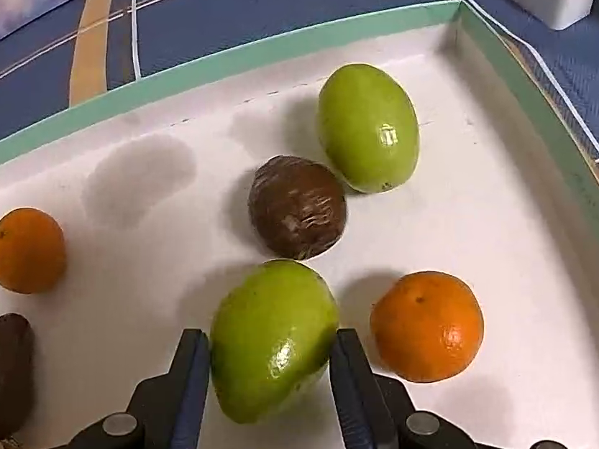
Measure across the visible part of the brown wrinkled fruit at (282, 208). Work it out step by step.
Real size ≈ 3.5 cm
Edges: (248, 208), (346, 208)
Apparent size = 346 − 248 = 98 px
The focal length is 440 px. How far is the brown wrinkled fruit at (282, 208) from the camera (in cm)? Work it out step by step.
Depth = focal length × real size / apparent size = 440 × 3.5 / 98 = 15.7 cm
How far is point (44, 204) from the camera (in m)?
0.21
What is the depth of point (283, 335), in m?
0.11
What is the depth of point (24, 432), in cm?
15.5
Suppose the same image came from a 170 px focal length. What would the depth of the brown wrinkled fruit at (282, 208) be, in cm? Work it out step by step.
Depth = focal length × real size / apparent size = 170 × 3.5 / 98 = 6.1 cm
